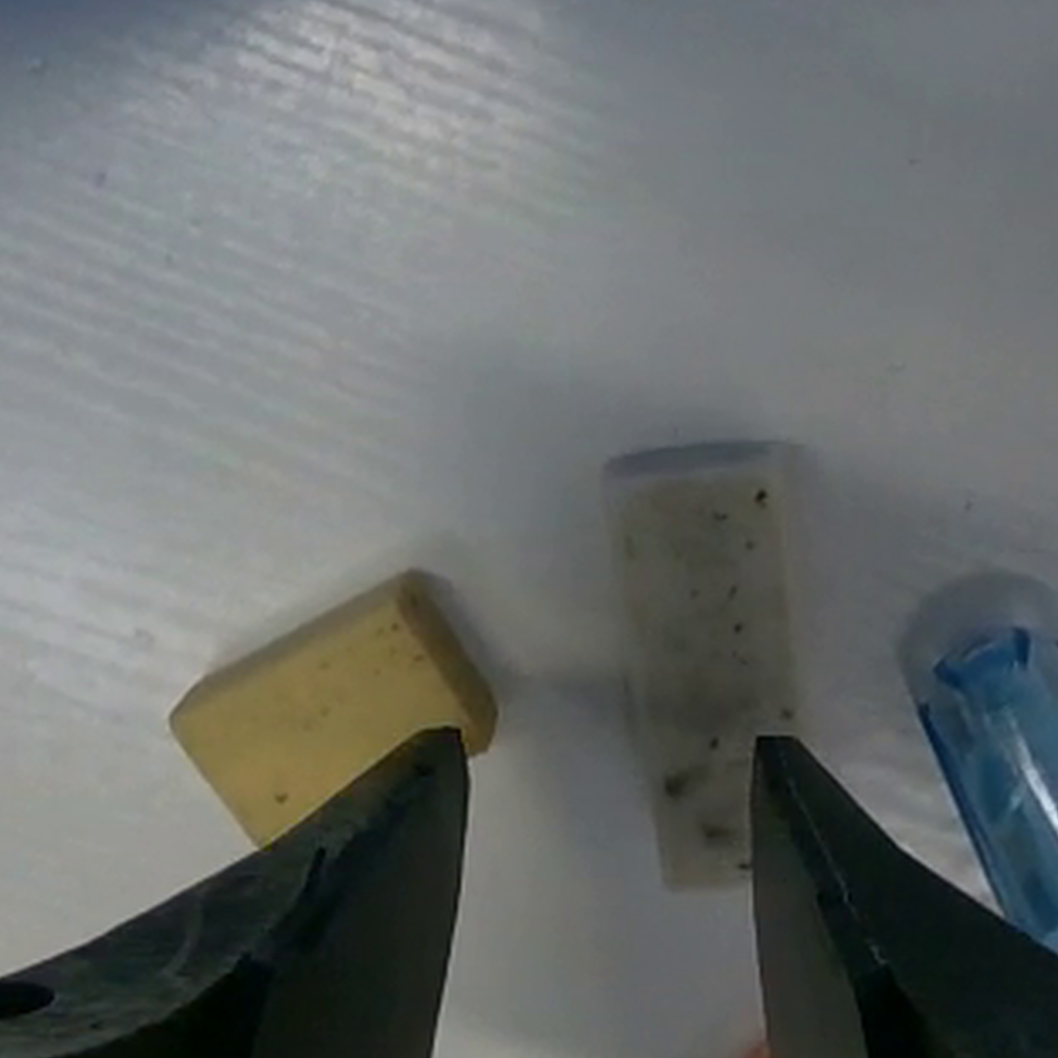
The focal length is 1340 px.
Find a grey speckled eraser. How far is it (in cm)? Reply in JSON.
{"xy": [710, 659], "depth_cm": 15.6}
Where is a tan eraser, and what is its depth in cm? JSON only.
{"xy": [337, 696], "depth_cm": 15.6}
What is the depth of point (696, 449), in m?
0.16
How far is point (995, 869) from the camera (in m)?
0.17
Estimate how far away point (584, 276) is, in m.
0.15
